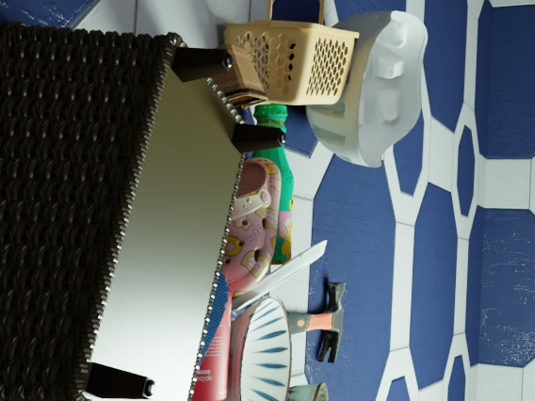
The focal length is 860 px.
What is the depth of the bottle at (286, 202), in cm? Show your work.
Edges: (267, 104), (281, 264)
Real size ≈ 21.1 cm
Size in pixels = √((281 - 267)² + (264 - 104)²) = 161 px
Depth = focal length · real size / size in pixels = 860 · 21.1 / 161 = 112.7 cm
